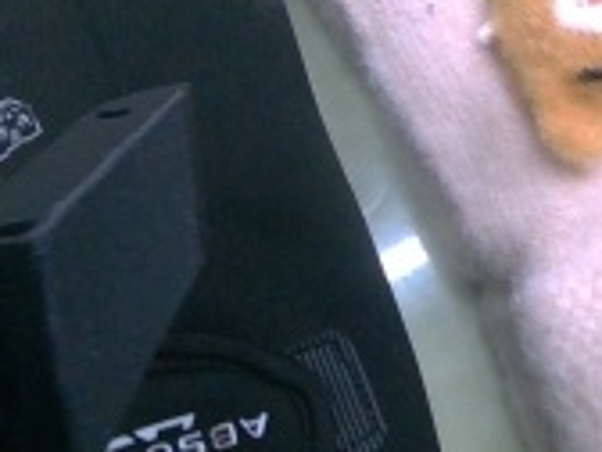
The estimated depth of the black glove at x=227, y=77 from the camera is 0.174 m.
Between the point at x=589, y=66 and the point at x=41, y=224, the lens is nearest to the point at x=41, y=224.
Looking through the camera, the point at x=600, y=41 is about 0.133 m away.
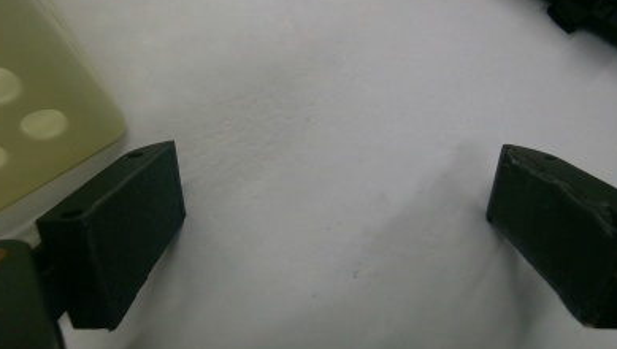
The estimated depth of the point at x=243, y=24 from the camera is 0.127 m.
Between the basket at x=34, y=113 and the point at x=511, y=94, the lens is nearest to the basket at x=34, y=113.
Looking through the camera, the point at x=440, y=16 is about 0.131 m away.
